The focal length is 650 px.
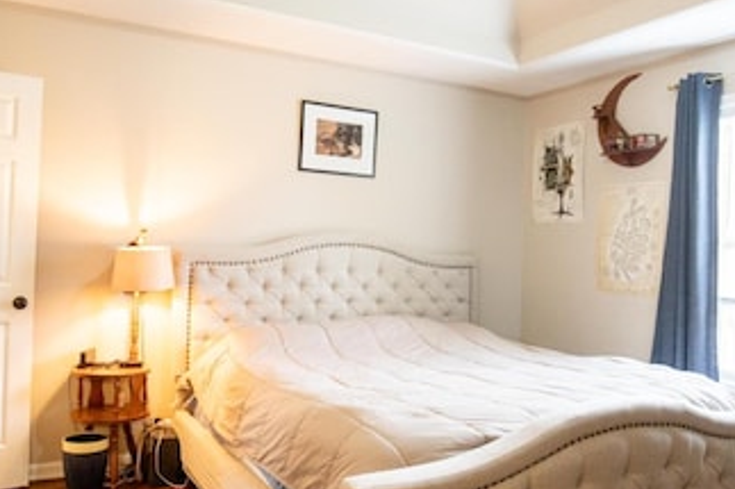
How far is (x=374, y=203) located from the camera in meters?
4.58

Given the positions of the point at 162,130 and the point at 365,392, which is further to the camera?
the point at 162,130

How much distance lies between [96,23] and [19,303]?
1606mm

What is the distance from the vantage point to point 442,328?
13.6ft

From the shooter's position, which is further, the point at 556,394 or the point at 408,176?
the point at 408,176

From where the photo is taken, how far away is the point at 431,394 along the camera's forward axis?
2.67 m

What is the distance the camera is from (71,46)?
144 inches

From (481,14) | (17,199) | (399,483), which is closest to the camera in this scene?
(399,483)

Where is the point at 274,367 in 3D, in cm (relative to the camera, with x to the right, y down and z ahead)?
(-44, 59, 312)

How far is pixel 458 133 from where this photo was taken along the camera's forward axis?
4.93m

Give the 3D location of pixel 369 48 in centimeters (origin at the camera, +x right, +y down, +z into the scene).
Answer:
(2, -121, 407)

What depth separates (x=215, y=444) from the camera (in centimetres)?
313

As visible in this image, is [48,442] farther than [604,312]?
No

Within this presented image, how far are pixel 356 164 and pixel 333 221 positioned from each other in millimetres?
424

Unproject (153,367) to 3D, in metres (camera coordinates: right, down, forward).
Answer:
(-1.24, 0.72, 3.82)

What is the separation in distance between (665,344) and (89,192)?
3.47m

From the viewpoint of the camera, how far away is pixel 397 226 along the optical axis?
184 inches

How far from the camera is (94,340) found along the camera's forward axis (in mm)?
3695

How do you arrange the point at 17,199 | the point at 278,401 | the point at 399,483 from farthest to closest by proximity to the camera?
the point at 17,199, the point at 278,401, the point at 399,483

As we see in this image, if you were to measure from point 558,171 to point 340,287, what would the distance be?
188cm

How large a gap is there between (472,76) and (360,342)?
210 cm

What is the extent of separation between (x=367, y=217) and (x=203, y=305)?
1.31 metres

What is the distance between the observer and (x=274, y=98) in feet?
13.8
